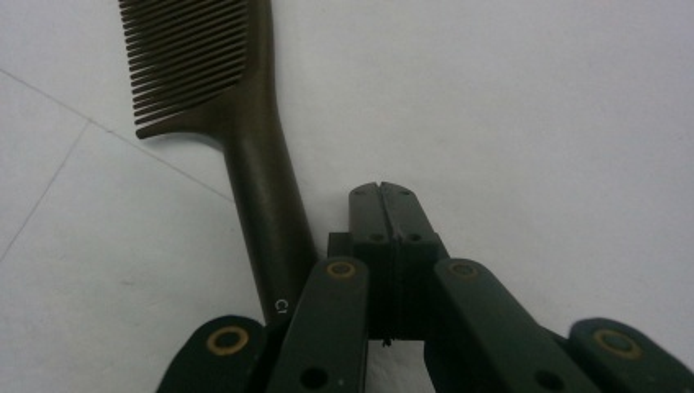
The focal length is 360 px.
(1) distance camera point (297,212)
Use a full sentence.
Solution: The scene depth at point (297,212) is 102 millimeters.
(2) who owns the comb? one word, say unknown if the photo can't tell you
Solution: Unknown
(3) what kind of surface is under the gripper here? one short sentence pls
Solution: It's a plain white surface with a few thin lines on the left side.
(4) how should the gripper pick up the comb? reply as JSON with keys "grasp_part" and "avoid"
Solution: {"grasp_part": "handle", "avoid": "teeth"}
(5) Please report the distance between the lens and the comb at (246,140). Use a full sentence.
Solution: From the lens, the comb at (246,140) is about 103 millimeters away.
